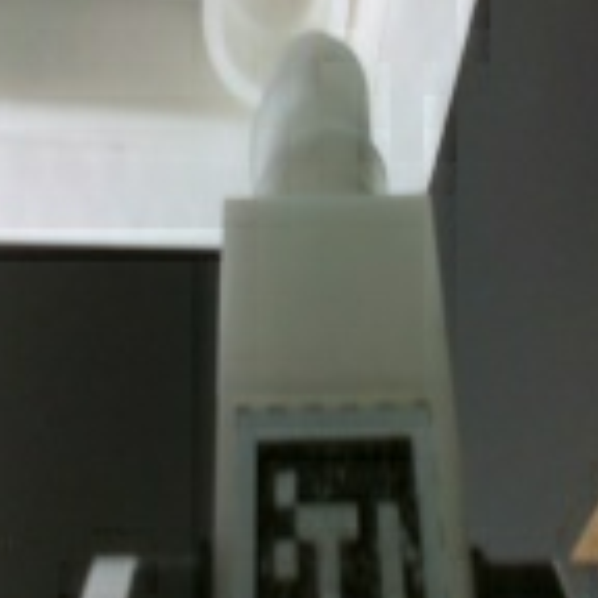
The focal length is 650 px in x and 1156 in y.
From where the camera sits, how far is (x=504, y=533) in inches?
13.26

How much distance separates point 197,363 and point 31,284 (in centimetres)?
6.1

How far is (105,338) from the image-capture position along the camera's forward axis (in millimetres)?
236

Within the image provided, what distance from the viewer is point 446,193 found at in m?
0.221

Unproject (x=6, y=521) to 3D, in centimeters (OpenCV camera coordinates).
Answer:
(-12.4, 5.3, 28.1)

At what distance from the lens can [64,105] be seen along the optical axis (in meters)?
0.153

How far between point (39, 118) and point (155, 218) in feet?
0.103

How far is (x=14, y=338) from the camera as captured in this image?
23.0cm

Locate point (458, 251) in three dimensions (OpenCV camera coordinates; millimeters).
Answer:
(57, -10, 235)

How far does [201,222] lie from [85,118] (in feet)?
0.109

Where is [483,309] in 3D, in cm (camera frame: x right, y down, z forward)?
(7.1, 0.2, 25.2)

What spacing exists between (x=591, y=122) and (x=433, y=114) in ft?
0.259

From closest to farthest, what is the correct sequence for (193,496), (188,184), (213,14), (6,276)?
(213,14) < (188,184) < (6,276) < (193,496)

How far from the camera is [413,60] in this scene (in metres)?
0.156

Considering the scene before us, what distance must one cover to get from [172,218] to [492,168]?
0.109 m

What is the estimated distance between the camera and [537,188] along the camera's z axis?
225 mm

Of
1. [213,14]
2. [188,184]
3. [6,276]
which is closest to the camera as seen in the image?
[213,14]

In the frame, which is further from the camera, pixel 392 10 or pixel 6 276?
pixel 6 276

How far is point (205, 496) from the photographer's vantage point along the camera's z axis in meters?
0.291

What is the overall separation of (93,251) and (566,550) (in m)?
0.265

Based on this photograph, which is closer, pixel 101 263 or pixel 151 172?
pixel 151 172

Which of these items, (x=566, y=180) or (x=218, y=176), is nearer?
(x=218, y=176)

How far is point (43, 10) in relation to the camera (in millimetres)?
163
